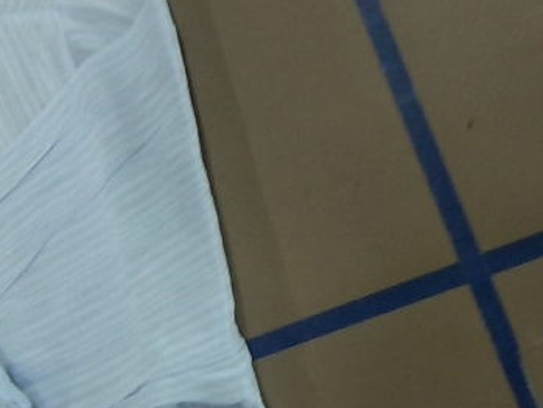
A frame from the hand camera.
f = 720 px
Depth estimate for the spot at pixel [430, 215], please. 299 mm
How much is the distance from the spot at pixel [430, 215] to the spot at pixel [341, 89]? 67 mm
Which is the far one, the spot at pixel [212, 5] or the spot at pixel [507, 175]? The spot at pixel [212, 5]
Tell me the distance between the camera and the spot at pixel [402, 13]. 304 mm
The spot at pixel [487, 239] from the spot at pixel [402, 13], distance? 103 mm
